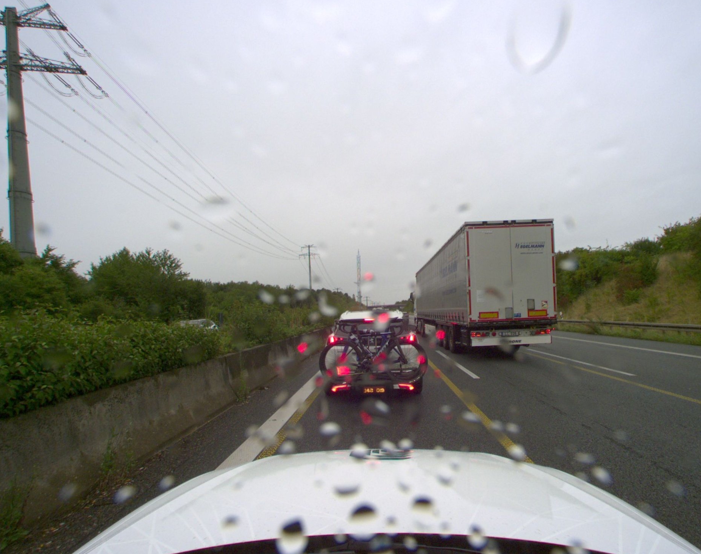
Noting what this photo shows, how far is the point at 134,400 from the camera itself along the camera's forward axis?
406 centimetres

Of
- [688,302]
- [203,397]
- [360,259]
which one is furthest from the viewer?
[360,259]

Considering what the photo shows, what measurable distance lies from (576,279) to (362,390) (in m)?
38.0

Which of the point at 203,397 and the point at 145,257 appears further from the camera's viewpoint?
the point at 145,257

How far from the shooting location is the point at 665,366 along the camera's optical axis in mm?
8603

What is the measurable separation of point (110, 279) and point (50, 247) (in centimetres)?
653

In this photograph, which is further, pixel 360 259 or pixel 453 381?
pixel 360 259

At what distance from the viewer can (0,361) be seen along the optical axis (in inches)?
117

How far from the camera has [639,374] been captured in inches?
302

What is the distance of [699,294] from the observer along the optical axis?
20782 millimetres

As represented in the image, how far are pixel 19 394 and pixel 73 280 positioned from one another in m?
44.7

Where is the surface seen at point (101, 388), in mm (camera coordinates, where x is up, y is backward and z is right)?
(-1095, -3712, -2432)

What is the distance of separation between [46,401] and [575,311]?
37.5 m

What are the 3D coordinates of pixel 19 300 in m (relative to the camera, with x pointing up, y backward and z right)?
(-1.67, -25.73, -21.65)

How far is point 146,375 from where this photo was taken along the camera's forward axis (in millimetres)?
4424

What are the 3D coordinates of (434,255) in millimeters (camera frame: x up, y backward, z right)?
(902, -16122, 3797)

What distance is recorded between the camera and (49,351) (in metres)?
3.14

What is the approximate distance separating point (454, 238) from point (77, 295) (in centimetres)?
4054

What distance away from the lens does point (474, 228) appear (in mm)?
10247

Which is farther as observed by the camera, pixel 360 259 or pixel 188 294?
pixel 360 259

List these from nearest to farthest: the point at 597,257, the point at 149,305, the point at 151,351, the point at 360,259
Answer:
the point at 151,351 → the point at 597,257 → the point at 149,305 → the point at 360,259

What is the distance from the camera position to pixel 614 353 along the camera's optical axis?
11473mm

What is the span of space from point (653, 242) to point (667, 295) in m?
14.5
